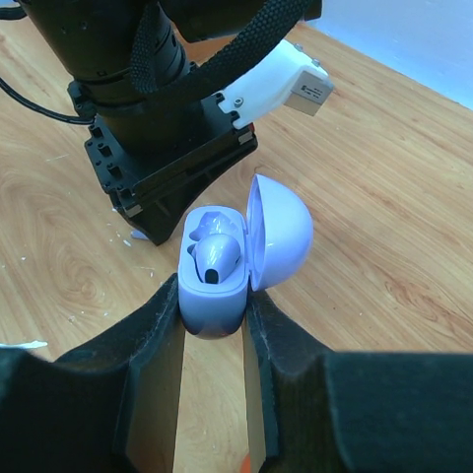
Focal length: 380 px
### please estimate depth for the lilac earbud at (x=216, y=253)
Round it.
4 inches.

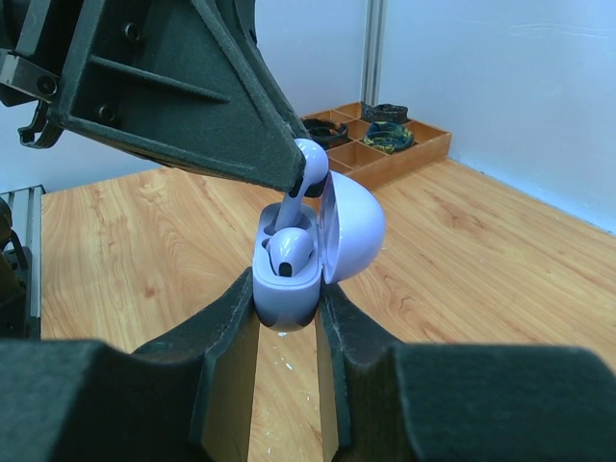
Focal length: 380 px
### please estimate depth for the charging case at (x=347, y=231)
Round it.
4 inches.

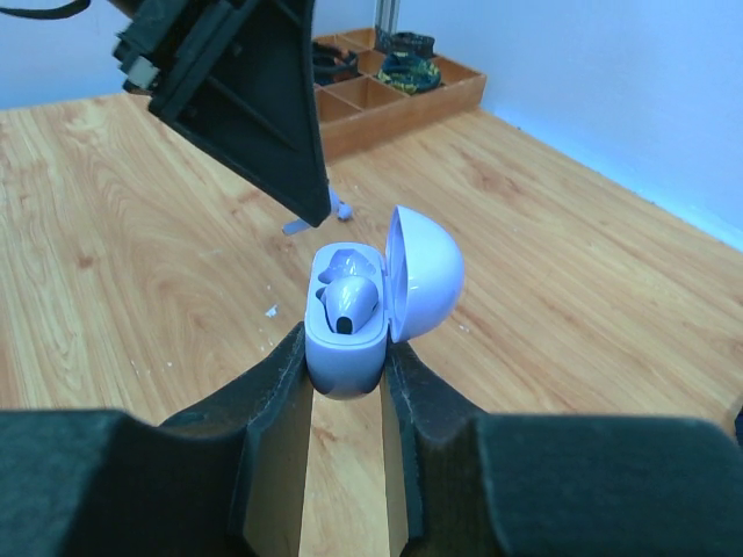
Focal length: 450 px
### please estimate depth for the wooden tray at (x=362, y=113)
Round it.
22 inches.

